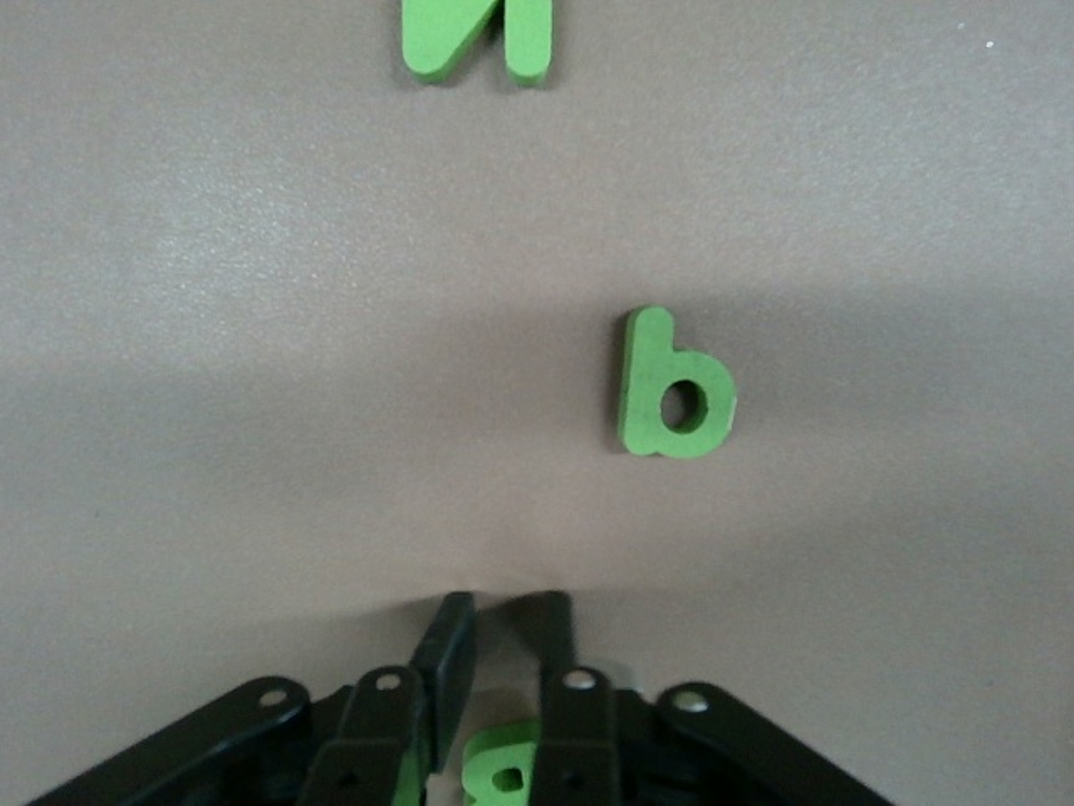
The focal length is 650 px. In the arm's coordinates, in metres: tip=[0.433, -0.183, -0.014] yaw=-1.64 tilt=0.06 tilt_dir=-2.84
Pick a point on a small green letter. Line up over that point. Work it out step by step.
Small green letter: at (655, 365)
Spot straight below the gripper: (501, 656)
Gap right in the image: about 0.036 m
Gap up in the image: about 0.074 m
Image right, in the arm's axes = (cos(yaw), sin(yaw)) = (cos(-1.64), sin(-1.64)) = (-0.069, -0.998)
Image up, in the arm's axes = (-sin(yaw), cos(yaw)) = (0.998, -0.069)
Move = gap right * image right + gap up * image up = 0.036 * (-0.069, -0.998) + 0.074 * (0.998, -0.069) = (0.071, -0.041) m
Target = tip + move = (0.433, -0.183) + (0.071, -0.041) = (0.504, -0.224) m
Length of the move = sqrt(0.071^2 + (-0.041)^2) = 0.082 m
Lined up before moving (within 0.02 m)? 0.082 >= 0.02, so no
